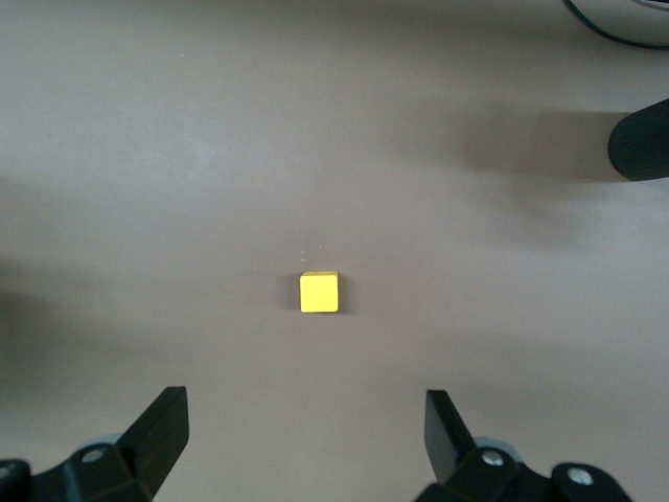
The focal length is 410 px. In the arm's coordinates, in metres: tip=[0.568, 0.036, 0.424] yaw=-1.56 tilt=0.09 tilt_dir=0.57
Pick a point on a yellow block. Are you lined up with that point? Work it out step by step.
Yellow block: at (319, 287)
Going straight down, the gripper lands at: (341, 281)
Error right in the image: about -0.028 m
Error up in the image: about -0.002 m
Image right, in the arm's axes = (cos(yaw), sin(yaw)) = (cos(-1.56), sin(-1.56)) = (0.011, -1.000)
Image up, in the arm's axes = (-sin(yaw), cos(yaw)) = (1.000, 0.011)
Move = error right * image right + error up * image up = -0.028 * (0.011, -1.000) + (-0.002) * (1.000, 0.011) = (-0.002, 0.028) m
Target = tip + move = (0.568, 0.036) + (-0.002, 0.028) = (0.566, 0.064) m
Length of the move = sqrt((-0.002)^2 + 0.028^2) = 0.028 m
Lined up (within 0.02 m)? 0.028 >= 0.02, so no
